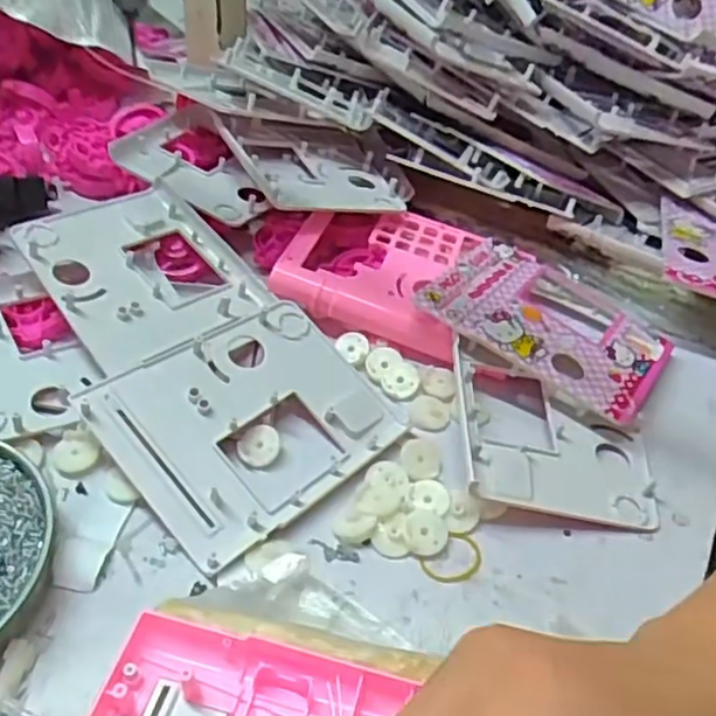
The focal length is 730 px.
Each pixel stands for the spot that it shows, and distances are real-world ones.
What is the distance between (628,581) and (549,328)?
0.15 meters

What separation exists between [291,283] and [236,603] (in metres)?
0.21

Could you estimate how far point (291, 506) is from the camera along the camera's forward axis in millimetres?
372

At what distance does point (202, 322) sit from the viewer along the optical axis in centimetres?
44.7

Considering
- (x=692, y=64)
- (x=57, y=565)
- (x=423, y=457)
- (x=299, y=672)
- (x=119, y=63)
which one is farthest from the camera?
(x=119, y=63)

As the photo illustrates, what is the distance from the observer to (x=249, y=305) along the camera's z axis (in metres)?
0.47

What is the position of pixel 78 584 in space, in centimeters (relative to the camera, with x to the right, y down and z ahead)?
(-12.8, 10.4, 33.2)

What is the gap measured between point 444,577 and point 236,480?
4.51 inches

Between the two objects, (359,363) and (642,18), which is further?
(642,18)

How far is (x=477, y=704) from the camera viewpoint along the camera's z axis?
187 millimetres

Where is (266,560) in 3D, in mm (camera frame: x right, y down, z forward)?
(-43, 95, 342)

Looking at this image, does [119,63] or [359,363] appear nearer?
[359,363]

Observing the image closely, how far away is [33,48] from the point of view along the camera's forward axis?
62.7 centimetres

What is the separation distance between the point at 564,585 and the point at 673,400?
0.522 ft

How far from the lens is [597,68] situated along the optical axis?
58.0cm

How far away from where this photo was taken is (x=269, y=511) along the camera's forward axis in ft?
1.21

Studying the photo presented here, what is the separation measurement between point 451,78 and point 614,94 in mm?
147

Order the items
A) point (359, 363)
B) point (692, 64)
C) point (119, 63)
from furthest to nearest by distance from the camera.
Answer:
point (119, 63) → point (692, 64) → point (359, 363)

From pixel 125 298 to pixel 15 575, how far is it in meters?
0.17

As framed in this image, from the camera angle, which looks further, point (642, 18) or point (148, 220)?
point (642, 18)

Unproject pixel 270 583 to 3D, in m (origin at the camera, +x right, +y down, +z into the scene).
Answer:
(-0.040, 0.102, 0.329)

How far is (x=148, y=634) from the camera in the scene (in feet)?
0.92

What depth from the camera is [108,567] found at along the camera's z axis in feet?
1.11
